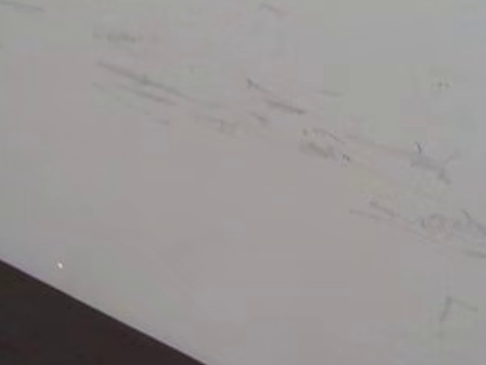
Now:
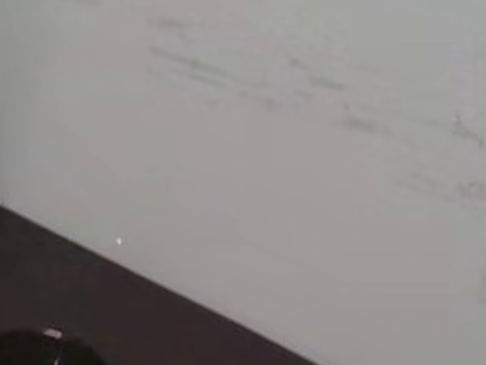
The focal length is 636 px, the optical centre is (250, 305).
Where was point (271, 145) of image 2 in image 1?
[224, 169]
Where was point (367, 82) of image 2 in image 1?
[326, 108]
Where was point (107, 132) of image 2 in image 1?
[47, 150]
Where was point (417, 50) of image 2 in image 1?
[378, 77]
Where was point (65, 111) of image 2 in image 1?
[2, 126]
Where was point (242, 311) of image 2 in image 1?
[190, 342]
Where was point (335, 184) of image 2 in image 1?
[291, 211]
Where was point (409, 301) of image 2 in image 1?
[366, 335]
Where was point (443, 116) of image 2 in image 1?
[403, 145]
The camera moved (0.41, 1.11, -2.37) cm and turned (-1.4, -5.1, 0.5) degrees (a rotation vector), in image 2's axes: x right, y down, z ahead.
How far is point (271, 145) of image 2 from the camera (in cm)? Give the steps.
Match in image 1: (224, 169)
Lens distortion: small
With the camera's turn undone = (224, 169) rotated by (1.4, 5.1, -0.5) degrees = (279, 153)
Shift in x = 279 - 271 = 8 px, too small to triangulate
Estimated depth: about 42.2 cm
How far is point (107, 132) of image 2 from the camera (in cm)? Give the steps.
Match in image 1: (47, 150)
Lens distortion: small
With the camera's turn undone = (47, 150) rotated by (1.4, 5.1, -0.5) degrees = (105, 139)
Shift in y = 139 - 132 = 7 px, too small to triangulate
Estimated depth: about 46.7 cm
